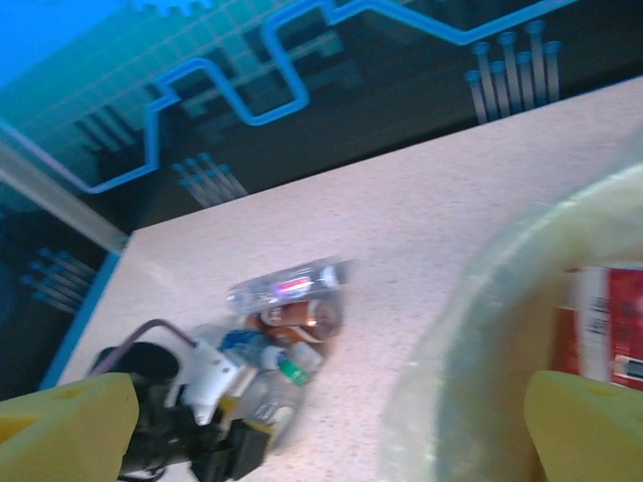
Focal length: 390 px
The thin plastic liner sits 8.8 cm from the gripper's fingertips.
